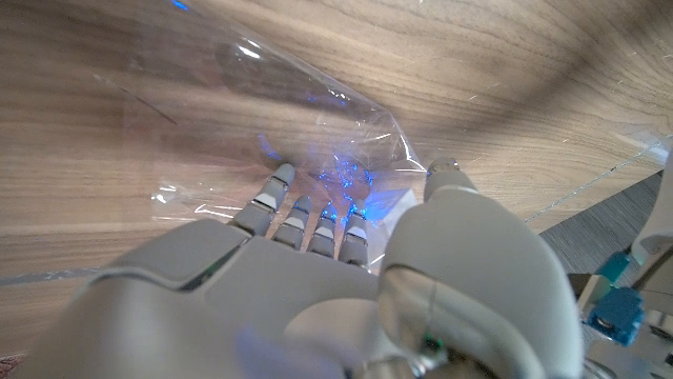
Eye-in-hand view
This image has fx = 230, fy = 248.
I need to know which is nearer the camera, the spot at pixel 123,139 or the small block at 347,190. The spot at pixel 123,139
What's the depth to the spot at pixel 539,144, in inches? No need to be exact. ~10 inches
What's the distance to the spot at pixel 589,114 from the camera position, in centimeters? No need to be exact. ~23 centimeters
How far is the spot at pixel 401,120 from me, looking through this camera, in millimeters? ~170 millimeters
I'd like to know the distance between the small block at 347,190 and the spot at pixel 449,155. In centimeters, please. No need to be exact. ~11 centimeters
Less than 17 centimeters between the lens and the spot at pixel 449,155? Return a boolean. False
